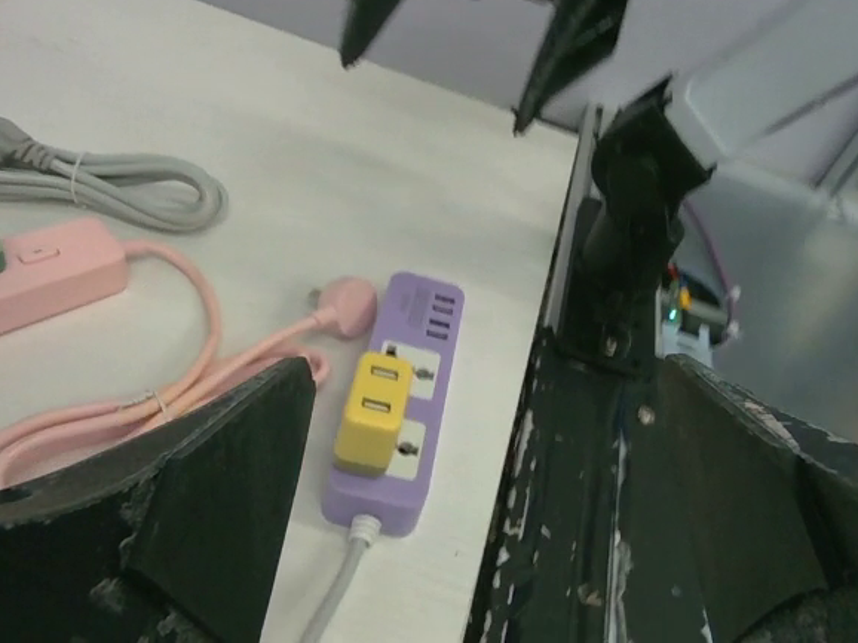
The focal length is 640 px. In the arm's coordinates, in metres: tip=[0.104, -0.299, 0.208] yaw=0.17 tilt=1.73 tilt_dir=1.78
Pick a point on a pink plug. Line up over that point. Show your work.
Pink plug: at (346, 297)
Going straight down, the gripper lands: below the image
Error right in the image ≈ -0.046 m
Error up in the image ≈ 0.185 m
Image right, in the arm's axes = (cos(yaw), sin(yaw)) = (cos(0.17), sin(0.17)) = (0.986, 0.169)
Image up, in the arm's axes = (-sin(yaw), cos(yaw)) = (-0.169, 0.986)
Move = error right × image right + error up × image up = -0.046 × (0.986, 0.169) + 0.185 × (-0.169, 0.986) = (-0.077, 0.175) m
Goal = tip + move = (0.104, -0.299) + (-0.077, 0.175) = (0.027, -0.124) m
Distance to move = √((-0.077)² + 0.175²) = 0.191 m
Lined up to begin with (within 0.02 m)? 0.191 ≥ 0.02, so no
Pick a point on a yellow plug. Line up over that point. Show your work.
Yellow plug: at (367, 434)
Going straight down, the gripper lands: below the image
Error right in the image ≈ -0.021 m
Error up in the image ≈ 0.068 m
Image right, in the arm's axes = (cos(yaw), sin(yaw)) = (cos(0.17), sin(0.17)) = (0.986, 0.169)
Image up, in the arm's axes = (-sin(yaw), cos(yaw)) = (-0.169, 0.986)
Move = error right × image right + error up × image up = -0.021 × (0.986, 0.169) + 0.068 × (-0.169, 0.986) = (-0.032, 0.063) m
Goal = tip + move = (0.104, -0.299) + (-0.032, 0.063) = (0.072, -0.236) m
Distance to move = √((-0.032)² + 0.063²) = 0.071 m
Lined up to begin with (within 0.02 m)? 0.071 ≥ 0.02, so no
